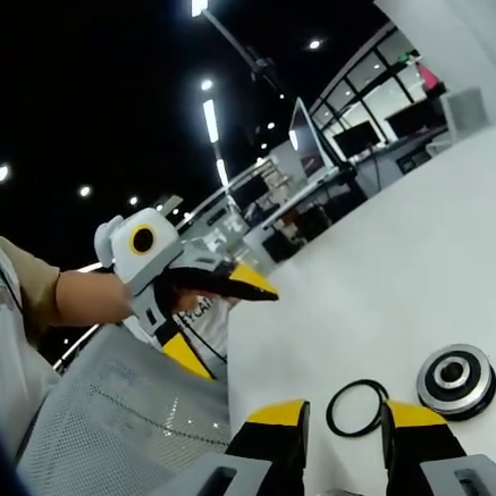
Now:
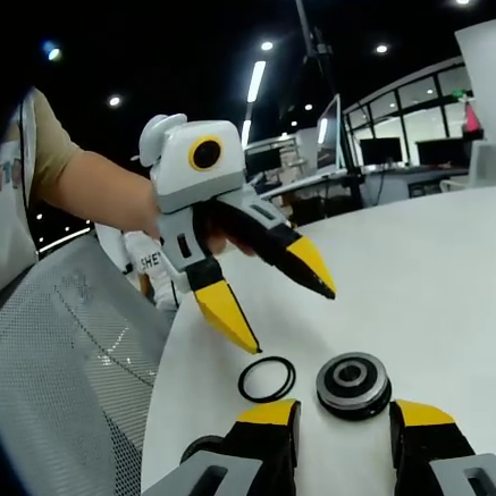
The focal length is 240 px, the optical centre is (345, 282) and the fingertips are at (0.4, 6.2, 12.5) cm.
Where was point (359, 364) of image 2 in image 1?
[458, 360]
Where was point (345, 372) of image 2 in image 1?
[446, 372]
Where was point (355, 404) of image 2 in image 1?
[466, 405]
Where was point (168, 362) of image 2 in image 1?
[234, 415]
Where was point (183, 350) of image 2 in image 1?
[243, 398]
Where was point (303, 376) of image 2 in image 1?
[395, 391]
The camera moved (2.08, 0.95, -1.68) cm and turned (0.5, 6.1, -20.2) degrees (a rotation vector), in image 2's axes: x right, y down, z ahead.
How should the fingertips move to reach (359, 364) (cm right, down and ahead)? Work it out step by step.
Match in image 1: (458, 360)
Lens distortion: too large to triangulate
Estimated depth ≈ 13.7 cm
Right of the camera ≈ 0.8 cm
Down from the camera ≈ 4.9 cm
From the fingertips = (right, down, depth) - fingertips = (0.8, 4.9, 13.7) - (0.4, 6.2, 12.5) = (0.4, -1.3, 1.2) cm
Would closing now pinch that exact spot? maybe
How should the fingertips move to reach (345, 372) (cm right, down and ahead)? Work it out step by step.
Match in image 1: (446, 372)
Lens distortion: too large to triangulate
Estimated depth ≈ 13.4 cm
Right of the camera ≈ 0.0 cm
Down from the camera ≈ 5.3 cm
From the fingertips = (right, down, depth) - fingertips = (0.0, 5.3, 13.4) - (0.4, 6.2, 12.5) = (-0.4, -0.9, 0.9) cm
Would closing now pinch that exact spot? maybe
